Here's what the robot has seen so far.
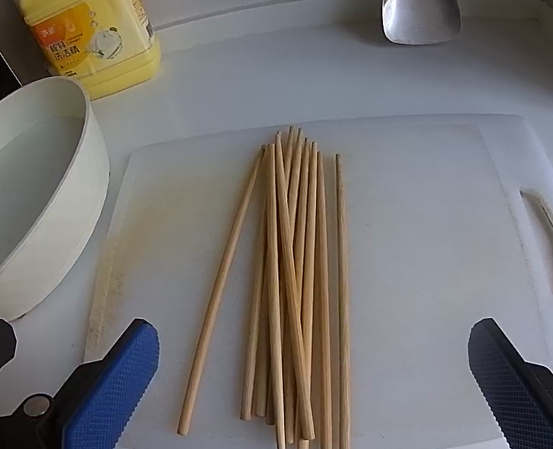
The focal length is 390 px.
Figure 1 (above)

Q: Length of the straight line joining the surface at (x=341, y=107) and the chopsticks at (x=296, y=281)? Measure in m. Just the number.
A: 0.193
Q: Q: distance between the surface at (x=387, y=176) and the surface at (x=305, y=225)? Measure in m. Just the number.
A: 0.079
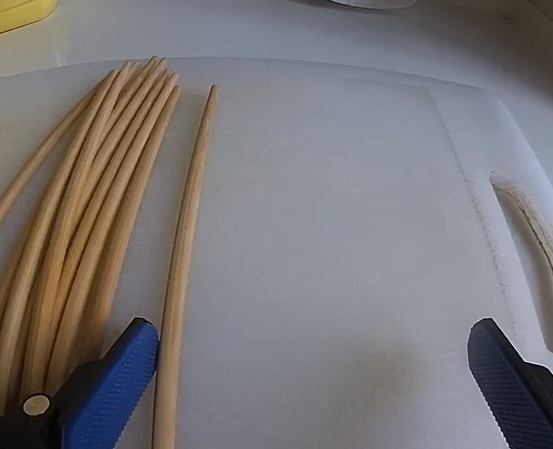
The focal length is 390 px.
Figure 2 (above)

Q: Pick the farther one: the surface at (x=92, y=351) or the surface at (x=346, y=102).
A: surface at (x=346, y=102)
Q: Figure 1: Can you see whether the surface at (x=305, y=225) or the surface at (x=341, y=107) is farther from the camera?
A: surface at (x=341, y=107)
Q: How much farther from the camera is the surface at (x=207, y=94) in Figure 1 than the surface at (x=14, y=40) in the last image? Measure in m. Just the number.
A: 0.125
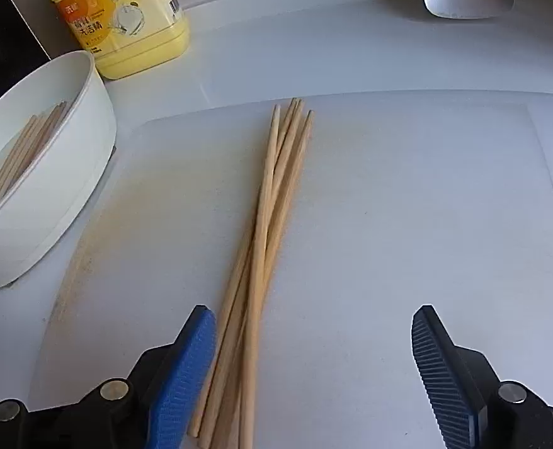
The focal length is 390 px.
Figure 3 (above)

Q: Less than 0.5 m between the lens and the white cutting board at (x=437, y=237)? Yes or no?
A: Yes
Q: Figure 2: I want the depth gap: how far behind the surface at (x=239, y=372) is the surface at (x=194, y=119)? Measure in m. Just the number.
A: 0.072
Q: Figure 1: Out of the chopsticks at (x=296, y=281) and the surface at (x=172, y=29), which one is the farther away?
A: surface at (x=172, y=29)
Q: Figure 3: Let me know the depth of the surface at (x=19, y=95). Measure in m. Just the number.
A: 0.409
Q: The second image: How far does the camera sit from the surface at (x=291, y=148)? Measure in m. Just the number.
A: 0.177
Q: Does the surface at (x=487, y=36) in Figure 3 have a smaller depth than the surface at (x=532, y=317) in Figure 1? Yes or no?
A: No
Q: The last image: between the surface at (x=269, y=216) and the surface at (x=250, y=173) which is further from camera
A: surface at (x=250, y=173)
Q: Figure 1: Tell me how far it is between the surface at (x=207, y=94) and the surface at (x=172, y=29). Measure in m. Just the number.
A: 0.141
